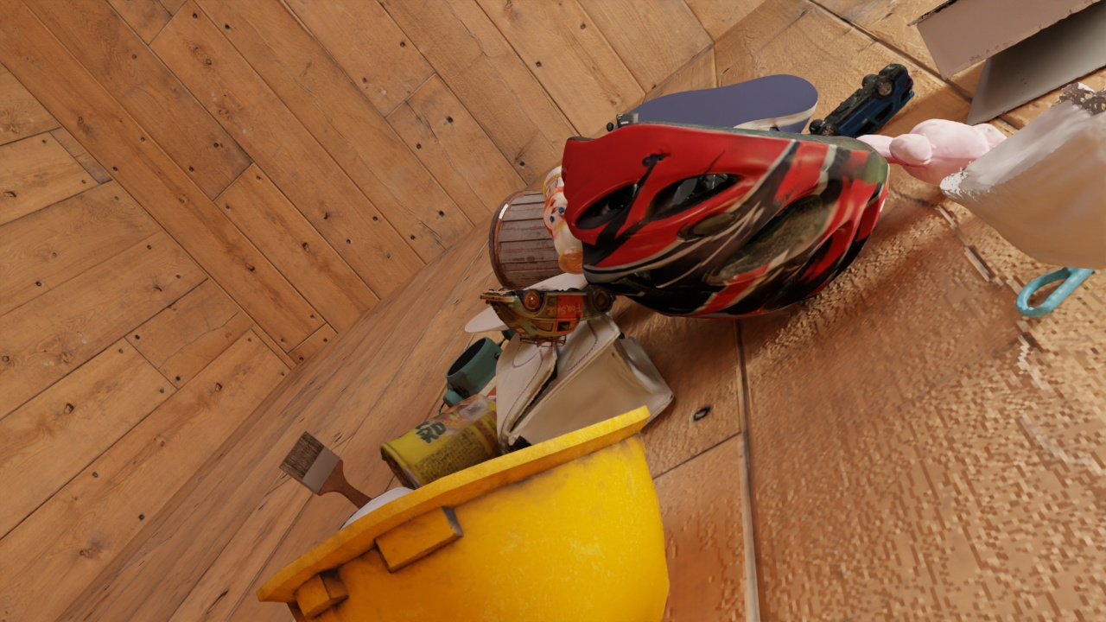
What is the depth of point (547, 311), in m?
0.599
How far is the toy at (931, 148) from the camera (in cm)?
58.9
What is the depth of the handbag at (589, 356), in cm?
70.3
